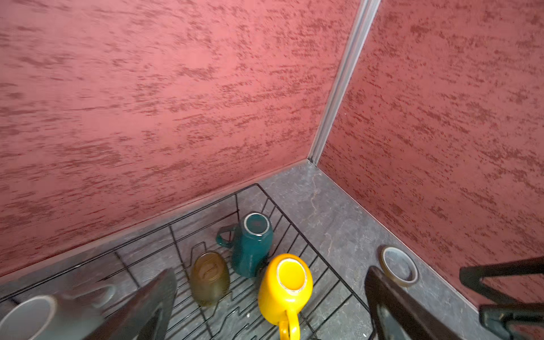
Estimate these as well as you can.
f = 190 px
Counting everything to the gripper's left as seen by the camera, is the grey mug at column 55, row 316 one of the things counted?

Yes

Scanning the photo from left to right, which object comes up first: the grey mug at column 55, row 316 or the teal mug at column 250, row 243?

The grey mug

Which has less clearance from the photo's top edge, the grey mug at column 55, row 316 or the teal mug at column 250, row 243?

The teal mug

